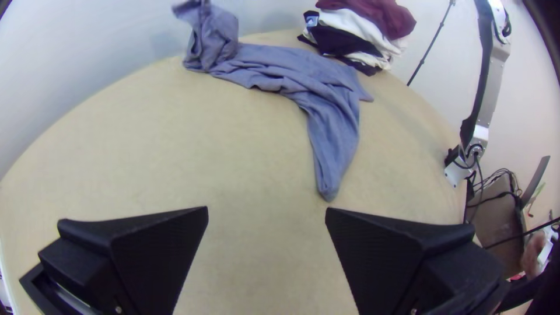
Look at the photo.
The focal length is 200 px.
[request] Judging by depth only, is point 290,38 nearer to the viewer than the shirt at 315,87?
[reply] no
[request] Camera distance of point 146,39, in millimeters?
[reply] ~418 mm
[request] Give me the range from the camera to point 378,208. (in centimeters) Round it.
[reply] ~26 cm
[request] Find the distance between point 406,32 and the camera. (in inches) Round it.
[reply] ~14 in
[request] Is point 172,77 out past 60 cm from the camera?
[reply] no
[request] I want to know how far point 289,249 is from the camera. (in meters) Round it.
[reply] ~0.22 m
